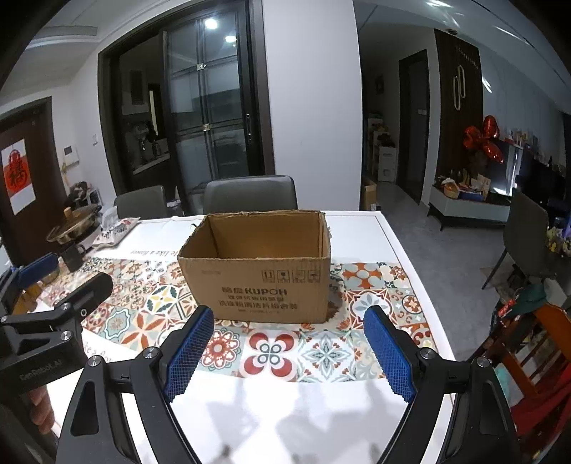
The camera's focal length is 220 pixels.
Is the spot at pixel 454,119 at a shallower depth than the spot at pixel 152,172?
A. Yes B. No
A
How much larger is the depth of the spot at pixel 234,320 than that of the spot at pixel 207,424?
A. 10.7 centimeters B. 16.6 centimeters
B
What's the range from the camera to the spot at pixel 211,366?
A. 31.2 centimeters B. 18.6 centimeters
A
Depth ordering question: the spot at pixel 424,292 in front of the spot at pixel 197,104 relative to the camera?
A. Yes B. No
A
